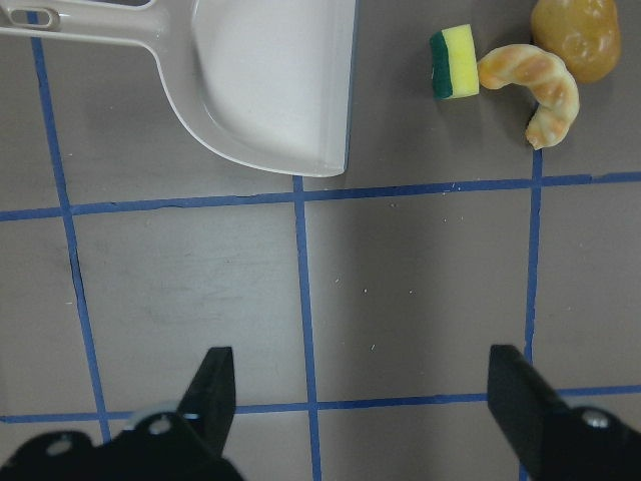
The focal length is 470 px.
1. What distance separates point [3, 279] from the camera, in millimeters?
Around 489 millimetres.
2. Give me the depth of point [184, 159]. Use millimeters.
Around 464 millimetres.
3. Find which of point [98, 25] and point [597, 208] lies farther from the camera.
Point [597, 208].
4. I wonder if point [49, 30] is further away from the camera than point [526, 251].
Nope.
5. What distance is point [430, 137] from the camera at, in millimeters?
Around 460 millimetres.
